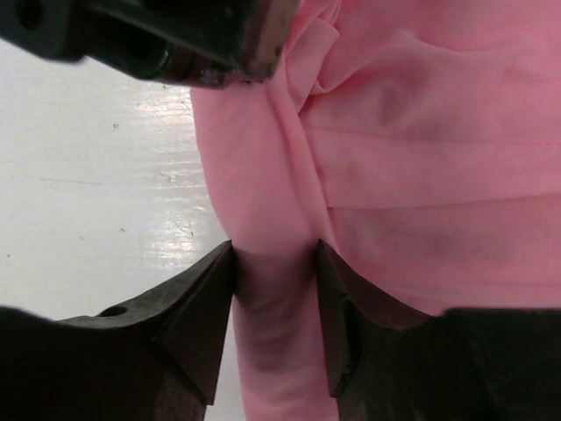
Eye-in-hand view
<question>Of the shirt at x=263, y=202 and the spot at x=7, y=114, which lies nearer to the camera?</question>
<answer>The shirt at x=263, y=202</answer>
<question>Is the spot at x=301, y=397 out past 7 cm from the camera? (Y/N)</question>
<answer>Y</answer>
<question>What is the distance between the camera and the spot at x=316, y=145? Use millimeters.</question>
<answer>Approx. 145 mm</answer>
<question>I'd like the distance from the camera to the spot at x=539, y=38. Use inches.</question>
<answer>Approx. 5.2 in</answer>
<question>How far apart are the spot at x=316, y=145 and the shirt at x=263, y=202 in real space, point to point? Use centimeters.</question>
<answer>Approx. 3.3 cm</answer>
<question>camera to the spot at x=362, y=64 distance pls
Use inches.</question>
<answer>Approx. 5.4 in</answer>
